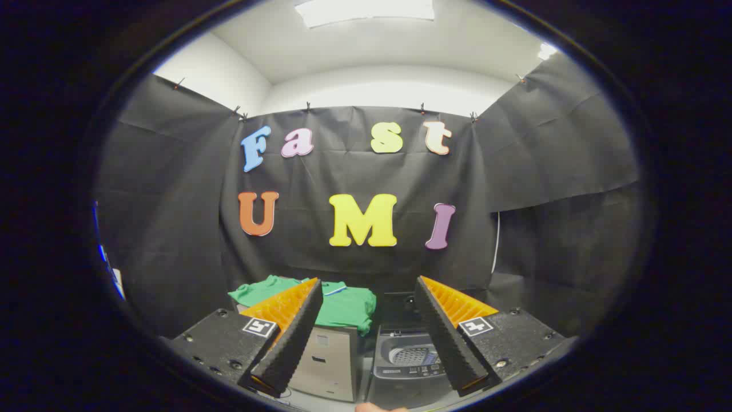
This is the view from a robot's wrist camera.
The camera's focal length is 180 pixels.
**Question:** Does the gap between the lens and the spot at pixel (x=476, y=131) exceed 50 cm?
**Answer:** Yes.

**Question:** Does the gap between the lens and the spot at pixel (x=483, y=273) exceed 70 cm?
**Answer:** Yes.

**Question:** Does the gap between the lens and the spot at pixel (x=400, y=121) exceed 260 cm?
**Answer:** No.

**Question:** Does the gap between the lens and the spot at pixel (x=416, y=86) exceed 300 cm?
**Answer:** No.

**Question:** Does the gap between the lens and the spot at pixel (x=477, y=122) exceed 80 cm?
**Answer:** Yes.

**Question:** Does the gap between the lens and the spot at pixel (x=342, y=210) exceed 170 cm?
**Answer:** No.

